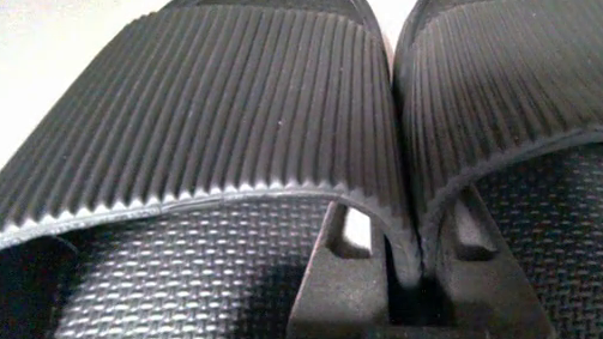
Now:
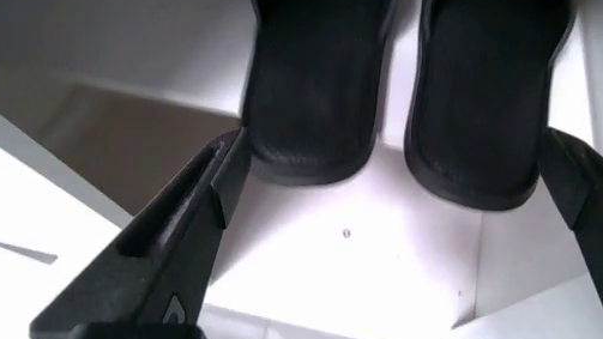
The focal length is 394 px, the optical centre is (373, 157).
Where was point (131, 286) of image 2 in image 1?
on the gripper
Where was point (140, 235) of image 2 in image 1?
on the gripper
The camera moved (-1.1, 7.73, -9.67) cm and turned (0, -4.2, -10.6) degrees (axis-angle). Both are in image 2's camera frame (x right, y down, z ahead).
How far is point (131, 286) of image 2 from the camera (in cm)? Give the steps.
In image 1: it moves with the camera, so can't triangulate
Depth ≈ 7.3 cm
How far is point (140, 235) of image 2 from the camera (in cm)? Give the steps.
In image 1: it moves with the camera, so can't triangulate
Depth ≈ 8.4 cm
